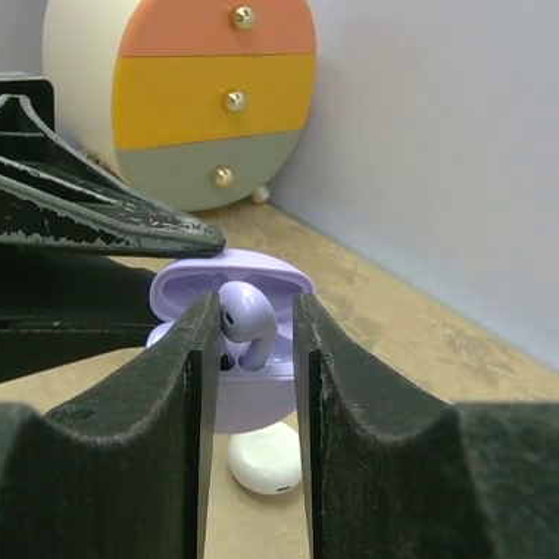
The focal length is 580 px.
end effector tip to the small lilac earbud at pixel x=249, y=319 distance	0.2 inches
